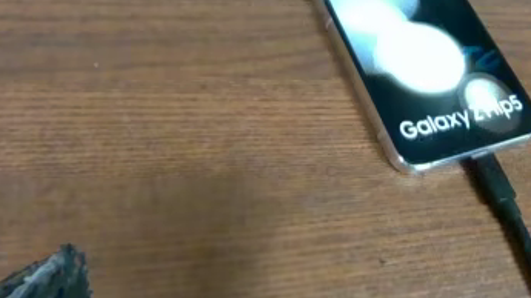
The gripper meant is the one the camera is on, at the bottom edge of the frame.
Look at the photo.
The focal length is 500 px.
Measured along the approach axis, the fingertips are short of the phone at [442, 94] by 107 mm.
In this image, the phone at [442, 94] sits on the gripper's right.
